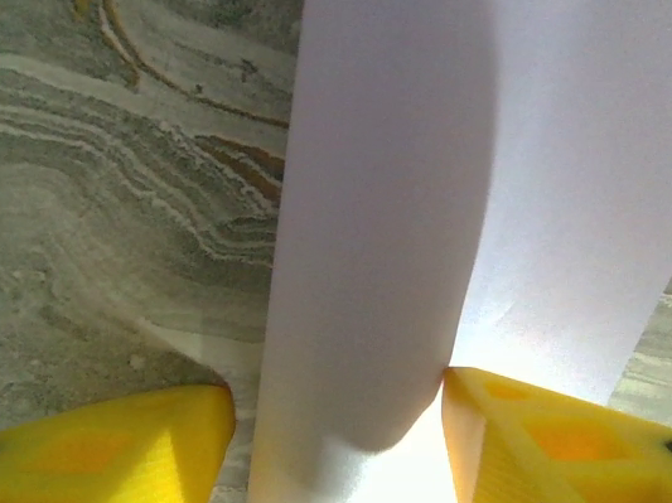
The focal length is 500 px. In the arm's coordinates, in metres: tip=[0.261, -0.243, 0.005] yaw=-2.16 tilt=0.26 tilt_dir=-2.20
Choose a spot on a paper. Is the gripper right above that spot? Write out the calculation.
Paper: pixel (411, 159)
Going straight down, the gripper lands at: (324, 396)
Offset right in the image ≈ 0.014 m
Offset up in the image ≈ 0.046 m
Image right, in the arm's axes = (cos(yaw), sin(yaw)) = (cos(-2.16), sin(-2.16)) = (-0.556, -0.831)
Image up, in the arm's axes = (-sin(yaw), cos(yaw)) = (0.831, -0.556)
Move = offset right × image right + offset up × image up = 0.014 × (-0.556, -0.831) + 0.046 × (0.831, -0.556) = (0.030, -0.037) m
Target = tip + move = (0.261, -0.243) + (0.030, -0.037) = (0.291, -0.280) m
Distance to move = √(0.030² + (-0.037)²) = 0.048 m
Lined up (within 0.02 m)? 0.048 ≥ 0.02, so no
